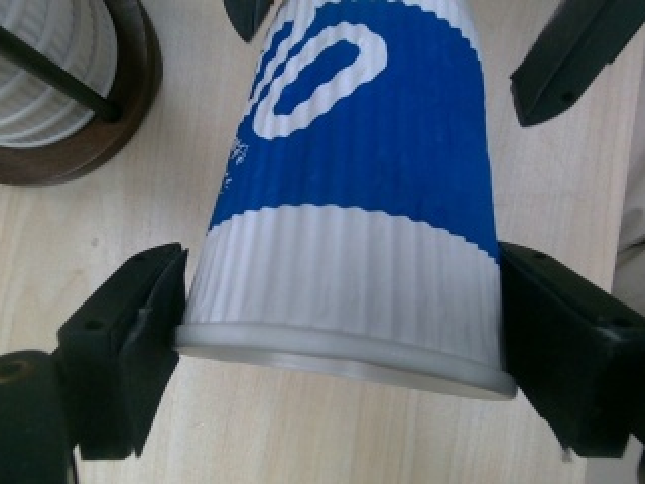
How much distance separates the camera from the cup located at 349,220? 63 mm
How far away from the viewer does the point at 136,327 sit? 67 mm
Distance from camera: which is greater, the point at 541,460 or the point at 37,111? the point at 541,460
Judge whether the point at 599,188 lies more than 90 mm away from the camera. yes
